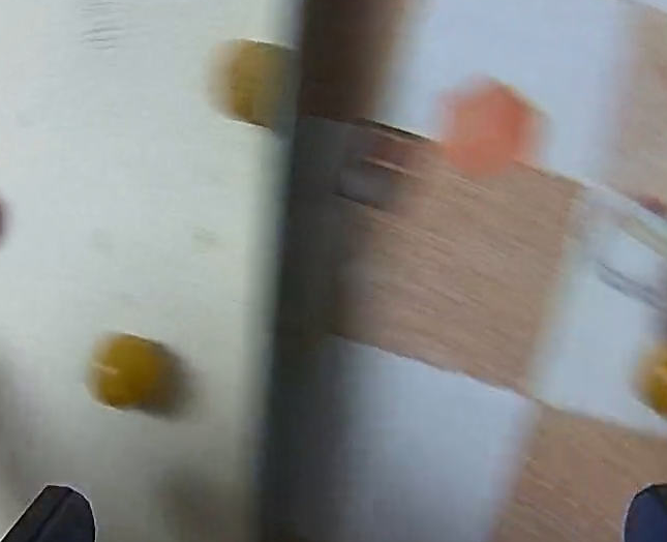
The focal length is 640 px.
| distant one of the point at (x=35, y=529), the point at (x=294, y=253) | The point at (x=294, y=253). |
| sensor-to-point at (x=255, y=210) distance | 7.6 inches. |
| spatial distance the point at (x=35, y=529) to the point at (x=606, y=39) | 7.6 inches. |
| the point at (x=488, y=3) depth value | 7.2 inches. |
